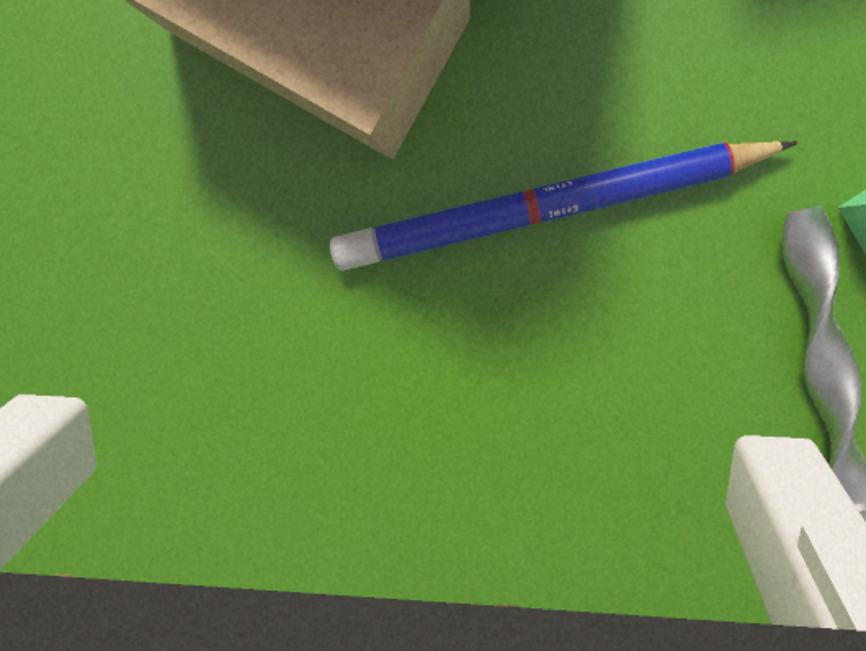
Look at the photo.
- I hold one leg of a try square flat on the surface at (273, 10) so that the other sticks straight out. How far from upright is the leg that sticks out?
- 0 deg
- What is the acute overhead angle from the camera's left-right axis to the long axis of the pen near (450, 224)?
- 14 deg
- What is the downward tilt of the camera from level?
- 84 deg
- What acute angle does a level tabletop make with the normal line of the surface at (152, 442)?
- 90 deg
